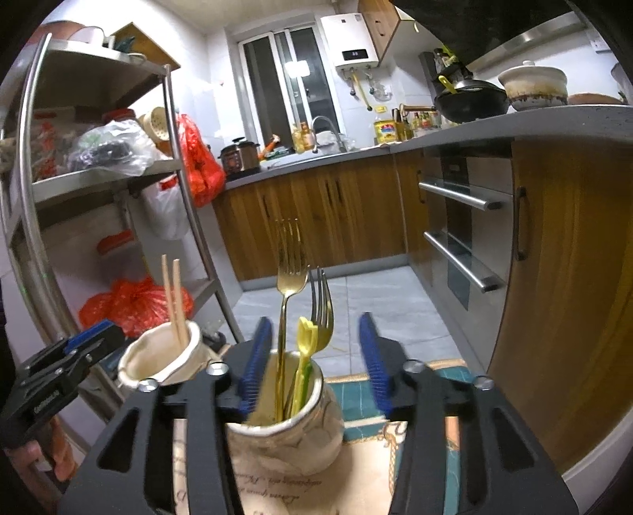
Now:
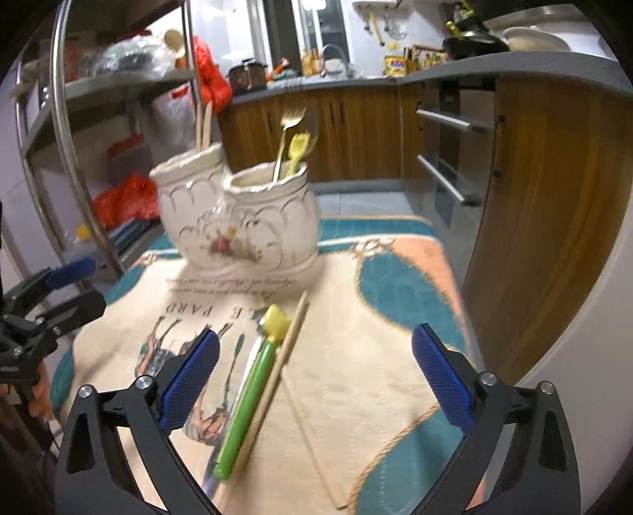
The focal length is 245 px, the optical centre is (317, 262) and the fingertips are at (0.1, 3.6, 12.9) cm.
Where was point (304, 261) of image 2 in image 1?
[327, 462]
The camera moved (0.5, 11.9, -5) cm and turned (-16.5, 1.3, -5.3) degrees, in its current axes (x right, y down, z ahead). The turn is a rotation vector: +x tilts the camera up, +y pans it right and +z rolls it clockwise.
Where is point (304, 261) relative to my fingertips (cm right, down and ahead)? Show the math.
Same point in image 1: (327, 462)
Lens distortion: too large to triangulate
Depth: about 24.5 cm
Right of the camera = (x - centre x) * depth / focal length = (304 - 317) * 24.5 / 245 = -1.3 cm
Down from the camera = (y - centre y) * depth / focal length = (261 - 262) * 24.5 / 245 = -0.1 cm
Offset = (right, down, depth) - fingertips = (-1.3, -0.1, 24.5) - (0.1, 3.6, 12.9) = (-1.4, -3.7, 11.6) cm
Would the fingertips close on that exact spot? no
